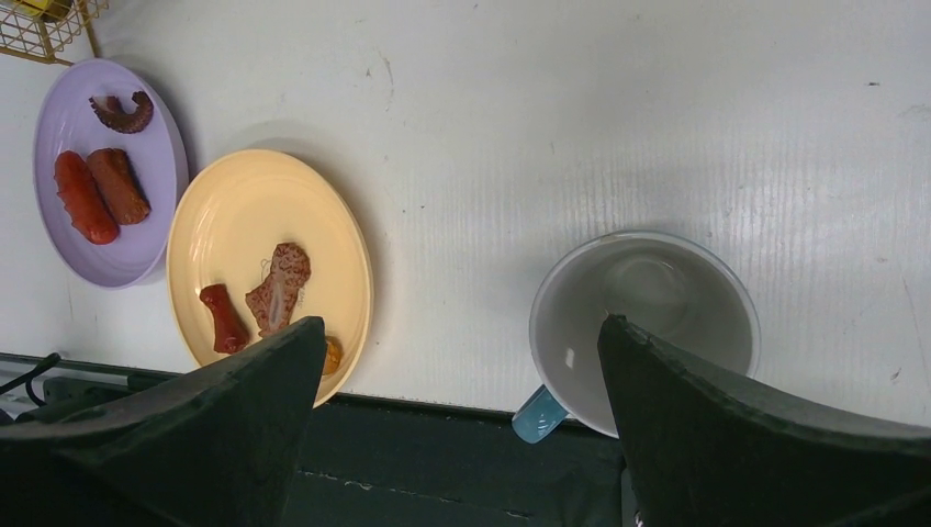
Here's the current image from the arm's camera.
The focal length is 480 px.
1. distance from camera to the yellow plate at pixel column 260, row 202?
around 0.370 meters
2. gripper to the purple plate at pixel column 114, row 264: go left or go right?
left
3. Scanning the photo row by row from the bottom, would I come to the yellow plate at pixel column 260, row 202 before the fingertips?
no
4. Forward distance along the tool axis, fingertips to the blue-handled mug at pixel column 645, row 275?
around 0.085 meters
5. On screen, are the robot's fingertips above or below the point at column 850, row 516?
above
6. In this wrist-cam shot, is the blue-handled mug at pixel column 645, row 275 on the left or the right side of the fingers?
right
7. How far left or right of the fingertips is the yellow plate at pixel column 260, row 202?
0.160 meters left
